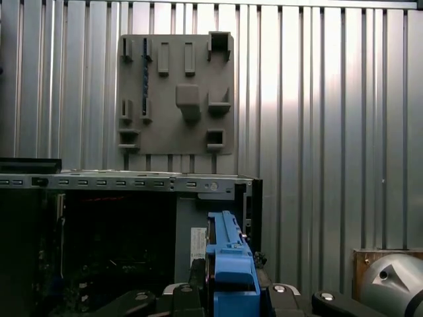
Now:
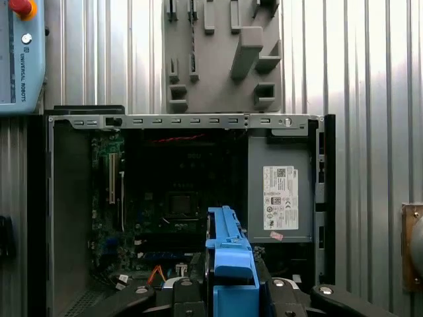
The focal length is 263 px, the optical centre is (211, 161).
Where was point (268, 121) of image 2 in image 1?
[194, 184]
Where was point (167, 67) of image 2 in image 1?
[119, 109]
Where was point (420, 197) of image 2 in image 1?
[372, 244]
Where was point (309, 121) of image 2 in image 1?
[236, 185]
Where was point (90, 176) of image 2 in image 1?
[39, 215]
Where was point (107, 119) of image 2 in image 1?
[33, 178]
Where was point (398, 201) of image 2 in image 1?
[350, 248]
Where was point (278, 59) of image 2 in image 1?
[229, 105]
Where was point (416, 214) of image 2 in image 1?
[366, 261]
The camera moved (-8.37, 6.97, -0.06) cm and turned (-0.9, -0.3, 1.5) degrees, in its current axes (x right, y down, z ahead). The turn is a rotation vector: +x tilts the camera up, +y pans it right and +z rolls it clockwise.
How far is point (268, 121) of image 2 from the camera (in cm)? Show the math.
Same point in image 1: (194, 184)
Lens distortion: small
Without the rotation = (194, 184) rotated by (0.9, 0.3, -1.5) degrees = (196, 180)
Shift in x = 196 − 268 = -72 px
Pixels from centre = 196 − 211 = -15 px
Depth = (focal length × move right − pixels from centre × move ahead) / shift = (263 × (-8.37) − (-15) × (-0.06)) / (-72) = (-2201.31 − 0.9) / (-72) = -2202.21 / (-72) = 30.6 cm
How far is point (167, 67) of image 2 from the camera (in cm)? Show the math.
Same point in image 1: (119, 109)
Lens distortion: small
Without the rotation = (119, 109) rotated by (0.9, 0.3, -1.5) degrees = (119, 107)
Shift in x = 119 − 167 = -48 px
Pixels from centre = 119 − 211 = -92 px
Depth = (focal length × move right − pixels from centre × move ahead) / shift = (263 × (-8.37) − (-92) × (-0.06)) / (-48) = (-2201.31 − 5.52) / (-48) = -2206.83 / (-48) = 46.0 cm
